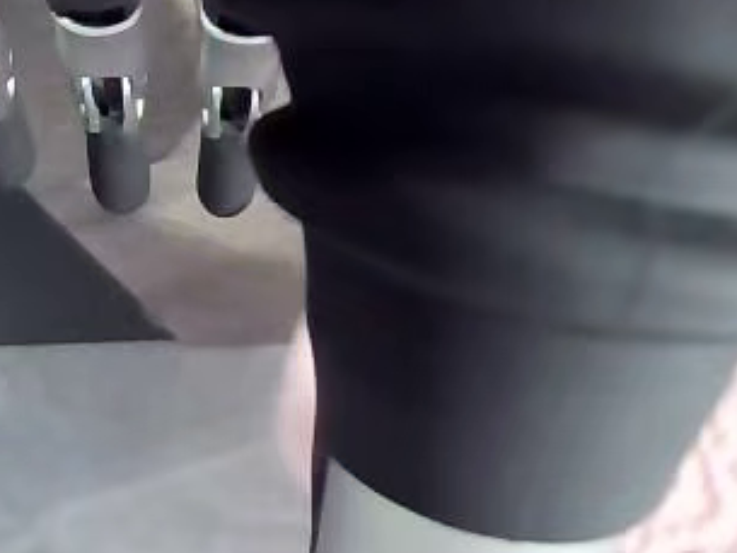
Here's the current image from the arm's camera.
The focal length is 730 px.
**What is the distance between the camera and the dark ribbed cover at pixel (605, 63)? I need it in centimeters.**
4.9 cm

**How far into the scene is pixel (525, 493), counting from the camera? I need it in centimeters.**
6.4 cm

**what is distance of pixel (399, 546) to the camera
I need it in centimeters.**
7.1 cm

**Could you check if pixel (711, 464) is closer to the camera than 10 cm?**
No

